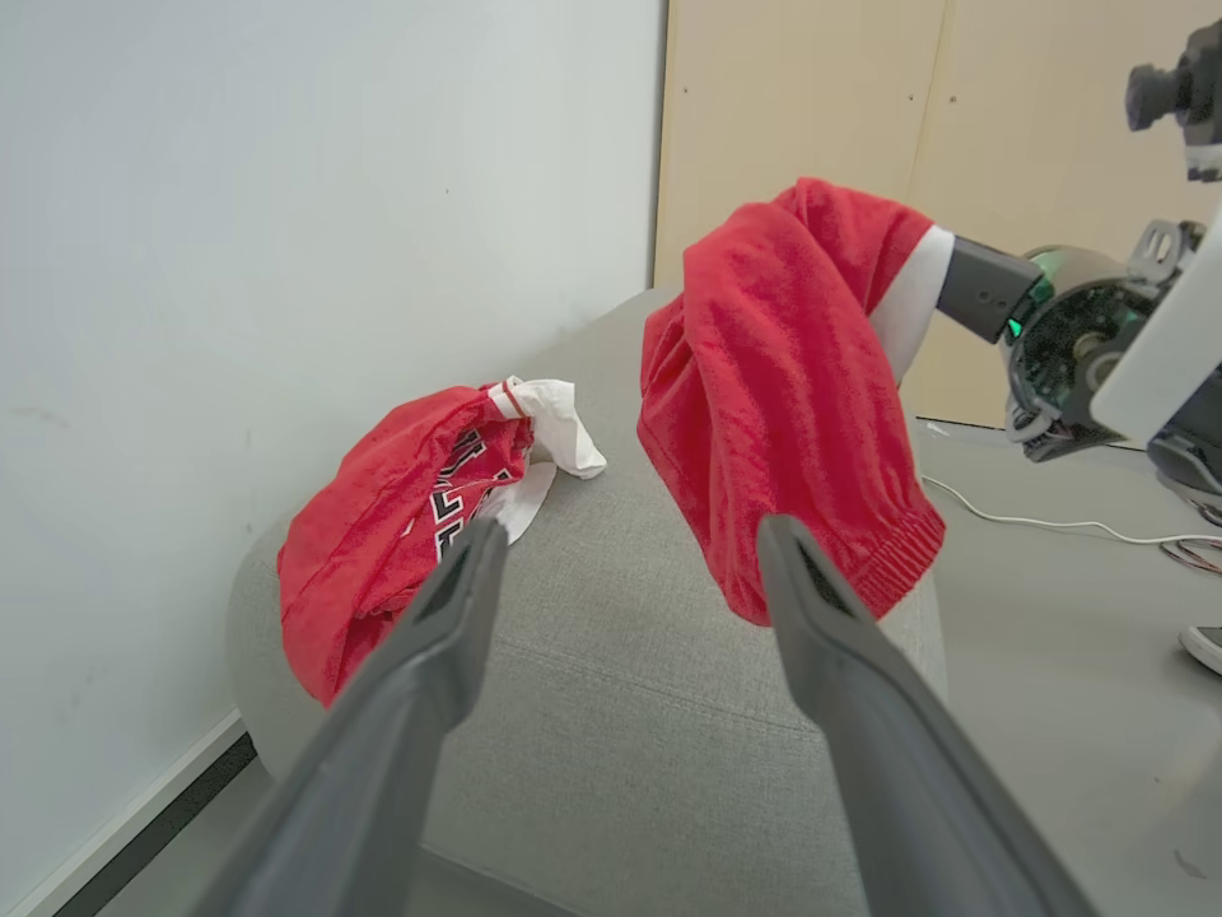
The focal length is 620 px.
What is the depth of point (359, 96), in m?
0.654
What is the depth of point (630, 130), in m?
1.373
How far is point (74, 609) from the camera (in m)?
0.490
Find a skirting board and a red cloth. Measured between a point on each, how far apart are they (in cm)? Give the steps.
Skirting board: at (133, 819), depth ~ 55.9 cm
Red cloth: at (772, 418), depth ~ 20.5 cm
Gap across the image ~ 60.2 cm
Depth gap = 55.9 - 20.5 = 35.4 cm
Total distance = sqrt(gap across the image**2 + depth gap**2) = sqrt(60.2**2 + 35.4**2) = 69.8 cm
